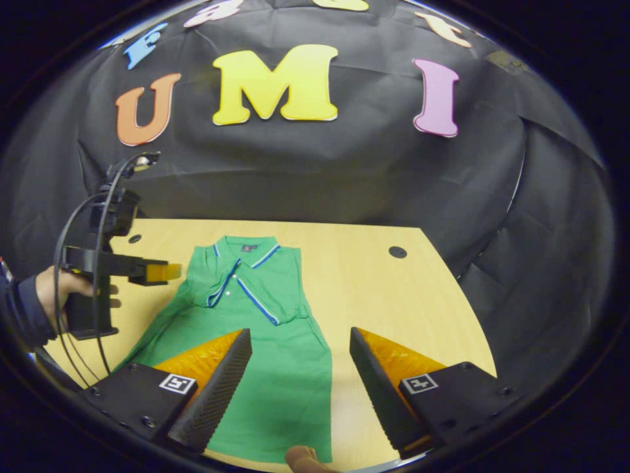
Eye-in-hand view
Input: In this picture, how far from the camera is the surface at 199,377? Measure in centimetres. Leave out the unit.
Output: 6.8
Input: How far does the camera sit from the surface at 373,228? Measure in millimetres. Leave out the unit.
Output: 670
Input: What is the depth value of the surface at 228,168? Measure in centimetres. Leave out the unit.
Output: 56.3
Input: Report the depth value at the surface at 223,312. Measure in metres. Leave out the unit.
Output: 0.358
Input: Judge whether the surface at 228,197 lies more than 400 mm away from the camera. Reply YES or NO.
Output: YES
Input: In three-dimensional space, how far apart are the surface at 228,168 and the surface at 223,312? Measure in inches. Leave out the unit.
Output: 18.0
